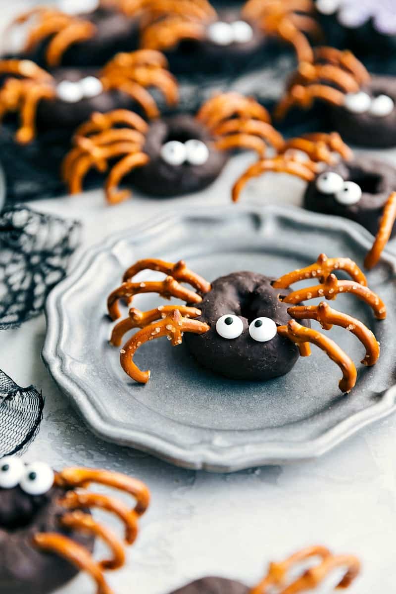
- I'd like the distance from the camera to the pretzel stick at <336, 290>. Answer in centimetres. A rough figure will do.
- Around 55 centimetres.
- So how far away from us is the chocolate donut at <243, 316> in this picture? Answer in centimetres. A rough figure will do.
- Around 57 centimetres.
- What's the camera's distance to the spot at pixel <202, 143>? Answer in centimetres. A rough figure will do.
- Around 67 centimetres.
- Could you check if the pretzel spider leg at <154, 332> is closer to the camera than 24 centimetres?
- No.
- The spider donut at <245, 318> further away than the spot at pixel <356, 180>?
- No.
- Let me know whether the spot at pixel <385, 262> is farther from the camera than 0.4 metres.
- Yes.
